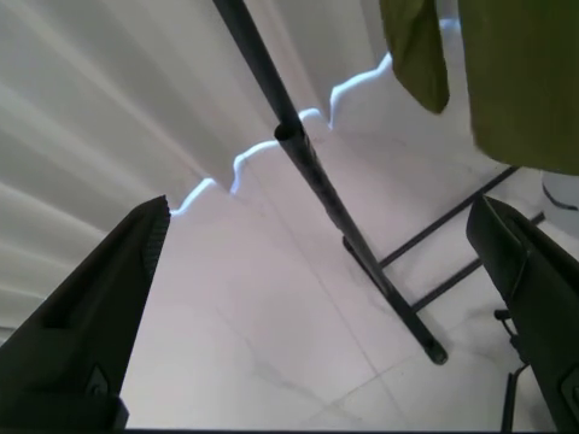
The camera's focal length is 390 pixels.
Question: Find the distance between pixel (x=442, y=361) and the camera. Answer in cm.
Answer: approx. 92.5 centimetres

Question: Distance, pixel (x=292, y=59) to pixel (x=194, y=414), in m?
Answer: approx. 1.065 metres

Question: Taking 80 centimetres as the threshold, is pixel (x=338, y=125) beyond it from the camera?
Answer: yes

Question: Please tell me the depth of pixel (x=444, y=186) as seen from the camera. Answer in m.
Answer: approx. 1.111 metres

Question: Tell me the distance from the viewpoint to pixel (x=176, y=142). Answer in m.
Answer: approx. 1.157 metres

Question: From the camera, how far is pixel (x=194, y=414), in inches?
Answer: approx. 43.1 inches

